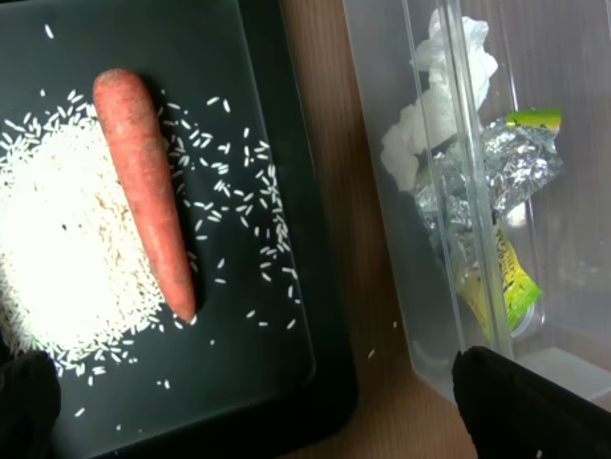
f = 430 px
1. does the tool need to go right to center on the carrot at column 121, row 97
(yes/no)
no
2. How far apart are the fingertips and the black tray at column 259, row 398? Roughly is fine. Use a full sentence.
Right now, the black tray at column 259, row 398 is 19 cm from the gripper tips.
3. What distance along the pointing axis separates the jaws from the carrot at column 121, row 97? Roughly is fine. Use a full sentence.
Only counting the approach direction, the carrot at column 121, row 97 is forward of the fingertip plane by 15 cm.
